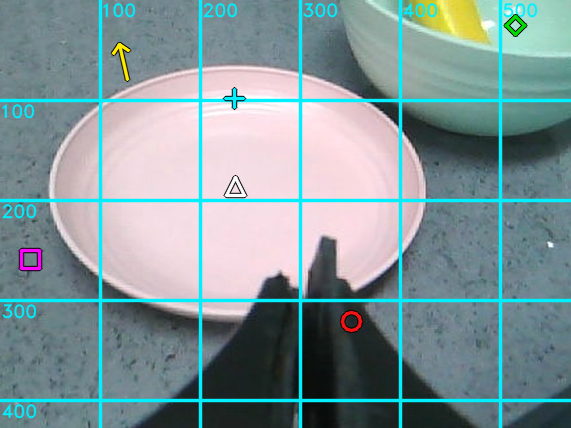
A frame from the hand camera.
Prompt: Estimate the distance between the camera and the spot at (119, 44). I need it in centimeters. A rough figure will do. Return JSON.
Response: {"estimate_cm": 48}

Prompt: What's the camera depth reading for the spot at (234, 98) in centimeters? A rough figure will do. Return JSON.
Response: {"estimate_cm": 41}

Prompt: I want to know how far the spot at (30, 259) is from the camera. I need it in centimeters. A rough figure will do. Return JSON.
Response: {"estimate_cm": 33}

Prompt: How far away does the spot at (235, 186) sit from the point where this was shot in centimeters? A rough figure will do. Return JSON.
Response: {"estimate_cm": 37}

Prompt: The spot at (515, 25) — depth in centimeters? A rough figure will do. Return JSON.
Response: {"estimate_cm": 47}

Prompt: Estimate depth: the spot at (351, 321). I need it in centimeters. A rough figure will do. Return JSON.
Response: {"estimate_cm": 10}

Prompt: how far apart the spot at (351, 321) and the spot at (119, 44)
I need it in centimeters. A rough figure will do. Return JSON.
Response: {"estimate_cm": 42}

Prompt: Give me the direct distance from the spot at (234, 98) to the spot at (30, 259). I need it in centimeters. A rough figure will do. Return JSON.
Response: {"estimate_cm": 16}

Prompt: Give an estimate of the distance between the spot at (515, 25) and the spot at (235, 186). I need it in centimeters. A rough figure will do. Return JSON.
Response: {"estimate_cm": 25}

